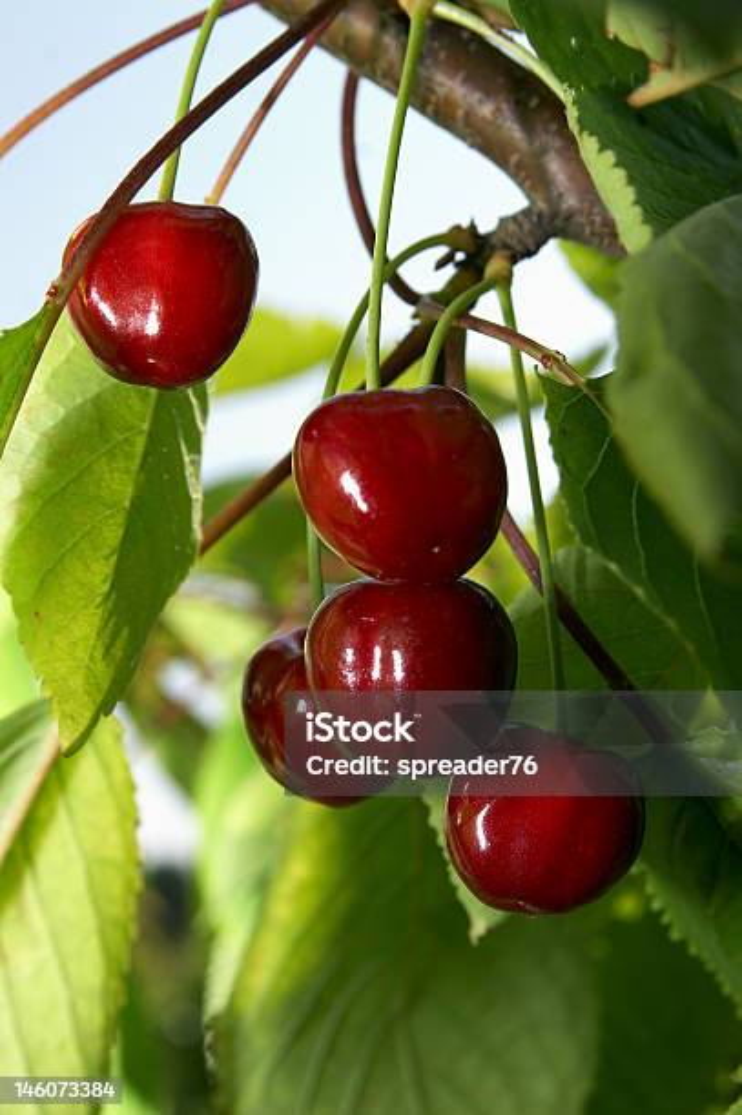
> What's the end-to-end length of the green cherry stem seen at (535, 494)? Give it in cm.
About 4.8 cm
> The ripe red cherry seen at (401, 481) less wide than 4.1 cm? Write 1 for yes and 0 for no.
1
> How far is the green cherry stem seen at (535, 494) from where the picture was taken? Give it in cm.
About 31.4 cm
